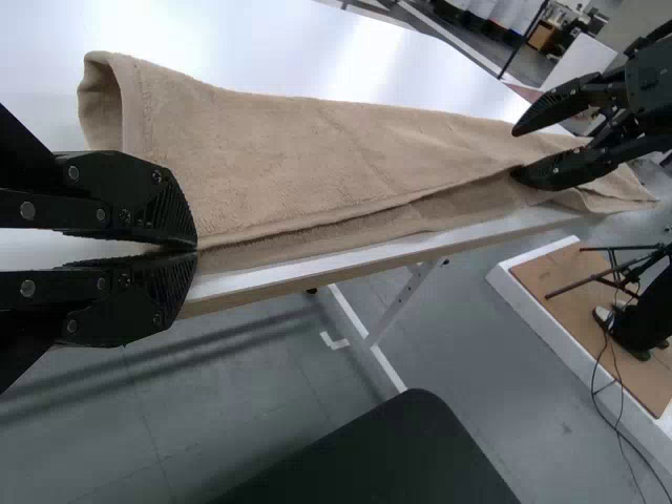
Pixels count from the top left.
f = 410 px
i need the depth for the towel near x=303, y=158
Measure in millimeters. I'd estimate 306 mm.
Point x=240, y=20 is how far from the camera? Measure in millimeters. Around 521 mm.
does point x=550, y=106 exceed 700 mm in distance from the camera no
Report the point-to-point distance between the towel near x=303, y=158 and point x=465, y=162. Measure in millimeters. Around 188 mm.
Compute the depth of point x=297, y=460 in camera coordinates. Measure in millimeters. Around 636 mm.
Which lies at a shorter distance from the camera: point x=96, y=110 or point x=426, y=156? Point x=96, y=110 is nearer the lens.
